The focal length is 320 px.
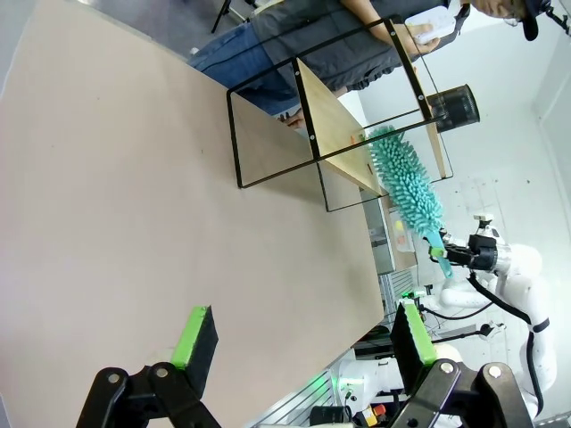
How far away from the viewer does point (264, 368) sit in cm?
49.3

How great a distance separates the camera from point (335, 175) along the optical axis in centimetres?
103.7

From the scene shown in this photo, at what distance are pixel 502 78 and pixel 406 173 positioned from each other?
102.32 inches

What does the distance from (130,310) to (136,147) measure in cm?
20.5

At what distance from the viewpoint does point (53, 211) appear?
0.881 feet

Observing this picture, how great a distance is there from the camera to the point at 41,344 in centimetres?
22.1

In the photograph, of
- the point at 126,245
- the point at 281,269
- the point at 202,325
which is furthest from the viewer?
the point at 281,269

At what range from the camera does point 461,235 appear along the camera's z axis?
3.263 metres

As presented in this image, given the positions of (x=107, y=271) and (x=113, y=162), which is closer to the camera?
(x=107, y=271)

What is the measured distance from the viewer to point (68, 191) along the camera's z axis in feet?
0.943

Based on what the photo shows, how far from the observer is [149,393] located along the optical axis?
8.3 cm

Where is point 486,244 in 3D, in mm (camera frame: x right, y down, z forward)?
(506, 65, 703)

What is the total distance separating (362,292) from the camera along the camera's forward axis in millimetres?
1002

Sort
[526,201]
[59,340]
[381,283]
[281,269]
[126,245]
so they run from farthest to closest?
[526,201] → [381,283] → [281,269] → [126,245] → [59,340]

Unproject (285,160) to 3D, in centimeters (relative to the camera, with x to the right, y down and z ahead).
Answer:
(0.1, -13.9, 75.5)

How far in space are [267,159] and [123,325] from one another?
46.2 centimetres

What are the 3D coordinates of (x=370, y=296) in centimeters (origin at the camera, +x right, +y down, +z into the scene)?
(29.2, 26.6, 106.1)

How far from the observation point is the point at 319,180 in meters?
0.913

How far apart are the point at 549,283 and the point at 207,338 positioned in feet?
12.586

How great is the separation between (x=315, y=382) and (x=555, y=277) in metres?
3.263

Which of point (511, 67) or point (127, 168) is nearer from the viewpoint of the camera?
point (127, 168)

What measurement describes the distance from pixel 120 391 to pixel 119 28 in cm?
49.3

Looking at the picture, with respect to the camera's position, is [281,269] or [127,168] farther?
[281,269]
